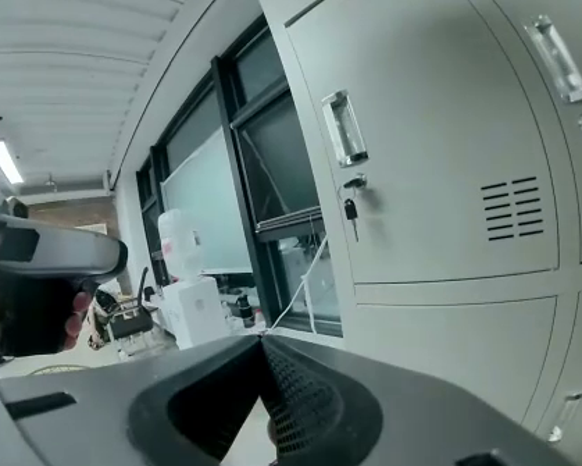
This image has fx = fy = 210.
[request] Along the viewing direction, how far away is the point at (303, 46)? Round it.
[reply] 0.3 metres
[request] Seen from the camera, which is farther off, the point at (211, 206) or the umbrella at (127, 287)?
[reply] Not found
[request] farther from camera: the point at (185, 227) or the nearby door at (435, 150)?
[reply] The point at (185, 227)
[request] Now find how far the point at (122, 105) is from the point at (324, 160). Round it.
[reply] 2.8 metres
